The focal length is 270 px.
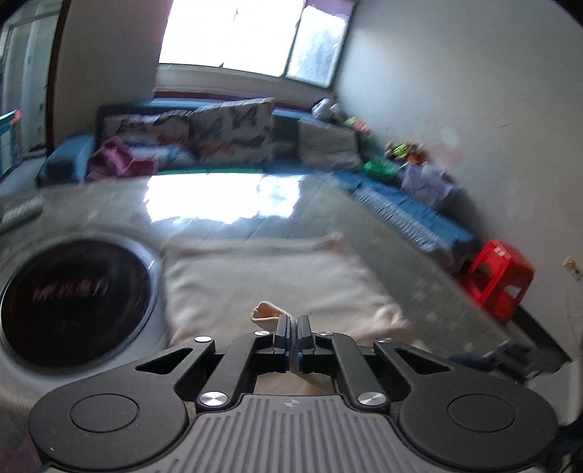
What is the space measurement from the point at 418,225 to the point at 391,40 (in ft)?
6.861

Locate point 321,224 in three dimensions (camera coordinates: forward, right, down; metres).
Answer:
(0.518, 0.055, -0.060)

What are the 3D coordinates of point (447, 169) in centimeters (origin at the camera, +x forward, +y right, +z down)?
(193.6, 129.4, -72.1)

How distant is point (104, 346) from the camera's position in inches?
8.24

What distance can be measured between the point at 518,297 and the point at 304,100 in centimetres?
276.3

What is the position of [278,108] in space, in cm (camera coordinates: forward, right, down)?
(239.3, -13.9, -144.8)

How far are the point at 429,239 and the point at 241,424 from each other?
1604 mm

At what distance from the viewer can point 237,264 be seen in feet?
1.167

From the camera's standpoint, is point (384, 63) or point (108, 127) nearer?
point (108, 127)

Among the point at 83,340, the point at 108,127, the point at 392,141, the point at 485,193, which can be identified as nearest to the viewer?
the point at 83,340

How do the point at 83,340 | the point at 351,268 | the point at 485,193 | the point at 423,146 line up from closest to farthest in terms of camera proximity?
the point at 83,340 → the point at 351,268 → the point at 485,193 → the point at 423,146

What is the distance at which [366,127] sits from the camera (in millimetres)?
2482

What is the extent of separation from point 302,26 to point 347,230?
9.726 ft

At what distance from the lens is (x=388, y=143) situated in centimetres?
239.9

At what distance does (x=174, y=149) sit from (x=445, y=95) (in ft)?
7.166

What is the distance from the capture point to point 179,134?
1538 mm

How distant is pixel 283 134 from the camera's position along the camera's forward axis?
202.9 cm

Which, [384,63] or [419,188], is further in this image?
[384,63]

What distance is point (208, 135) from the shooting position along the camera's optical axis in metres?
1.643

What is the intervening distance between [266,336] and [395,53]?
3.016 metres

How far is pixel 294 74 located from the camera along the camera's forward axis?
2.552 metres

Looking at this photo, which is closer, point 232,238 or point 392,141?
point 232,238

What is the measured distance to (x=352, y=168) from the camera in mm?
2171
